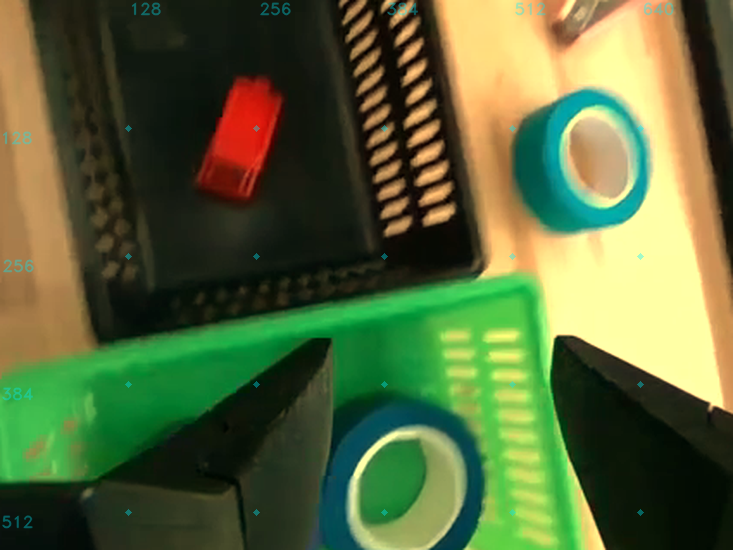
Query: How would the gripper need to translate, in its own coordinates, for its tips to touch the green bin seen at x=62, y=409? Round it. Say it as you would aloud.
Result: left by ten centimetres, down by four centimetres, forward by three centimetres
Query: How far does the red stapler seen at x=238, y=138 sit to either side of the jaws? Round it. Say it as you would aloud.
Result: left by six centimetres
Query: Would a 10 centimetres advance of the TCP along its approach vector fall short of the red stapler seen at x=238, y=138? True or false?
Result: false
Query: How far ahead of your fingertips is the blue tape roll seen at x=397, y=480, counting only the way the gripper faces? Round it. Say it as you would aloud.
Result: seven centimetres
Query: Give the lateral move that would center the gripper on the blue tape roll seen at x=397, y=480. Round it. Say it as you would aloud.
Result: left by one centimetre
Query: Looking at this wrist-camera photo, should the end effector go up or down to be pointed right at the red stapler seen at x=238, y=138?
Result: up
